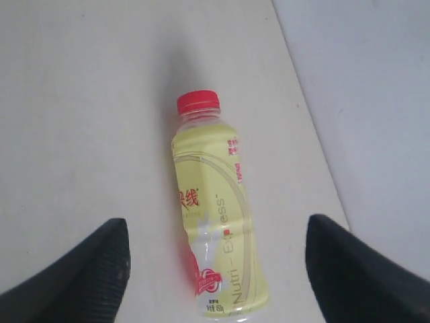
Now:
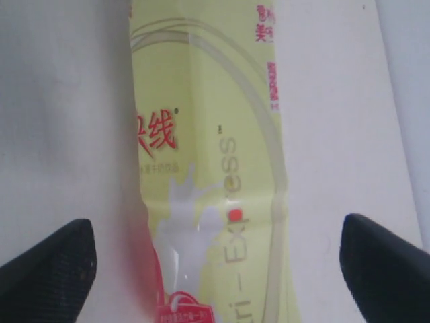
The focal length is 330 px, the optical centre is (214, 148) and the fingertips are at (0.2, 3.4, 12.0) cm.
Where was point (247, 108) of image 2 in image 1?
[227, 185]
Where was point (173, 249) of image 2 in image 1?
[201, 249]
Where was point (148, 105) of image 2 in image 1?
[184, 187]
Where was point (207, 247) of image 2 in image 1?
[215, 247]
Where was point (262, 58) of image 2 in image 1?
[232, 162]
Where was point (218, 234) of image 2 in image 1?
[220, 241]
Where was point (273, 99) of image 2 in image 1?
[239, 179]
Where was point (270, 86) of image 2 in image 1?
[237, 173]
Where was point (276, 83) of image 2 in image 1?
[240, 172]
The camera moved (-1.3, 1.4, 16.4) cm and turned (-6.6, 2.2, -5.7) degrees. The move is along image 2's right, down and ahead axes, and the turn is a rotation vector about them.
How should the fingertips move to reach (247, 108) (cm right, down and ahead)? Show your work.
In image 1: (227, 185)
Lens distortion: small
Corrected for the turn = (227, 185) rotated by (6.6, -2.2, 5.7) degrees = (212, 147)
Parallax in y = 147 - 108 = 39 px
Pixels from centre = 147 - 148 = -1 px
Depth = (focal length * move down - pixels from centre * move ahead) / parallax = (330 * 1.4 - (-1) * 16.4) / 39 = (462 - (-16.4)) / 39 = 478.4 / 39 = 12.3 cm
Right of the camera = (x - centre x) * depth / focal length = (247 - 214) * 12.3 / 330 = 1.2 cm
Down from the camera = (y - centre y) * depth / focal length = (108 - 148) * 12.3 / 330 = -1.5 cm
From the fingertips = (right, down, depth) - fingertips = (1.2, -1.5, 12.3) - (0.2, 3.4, 12.0) = (1.0, -4.9, 0.3) cm
Is that point where the fingertips would close? no
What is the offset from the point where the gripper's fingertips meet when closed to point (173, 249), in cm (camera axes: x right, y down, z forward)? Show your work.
In image 1: (201, 249)
Lens distortion: small
Corrected for the turn = (201, 249) rotated by (6.6, -2.2, 5.7) degrees = (181, 207)
Parallax in y = 207 - 249 = -42 px
Pixels from centre = 207 - 148 = 59 px
Depth = (focal length * move down - pixels from centre * move ahead) / parallax = (330 * 1.4 - 59 * 16.4) / (-42) = (462 - 967.6) / (-42) = -505.6 / (-42) = 12.0 cm
Right of the camera = (x - centre x) * depth / focal length = (173 - 214) * 12.0 / 330 = -1.5 cm
Down from the camera = (y - centre y) * depth / focal length = (249 - 148) * 12.0 / 330 = 3.7 cm
From the fingertips = (right, down, depth) - fingertips = (-1.5, 3.7, 12.0) - (0.2, 3.4, 12.0) = (-1.7, 0.3, 0.0) cm
Is that point where the fingertips would close? yes
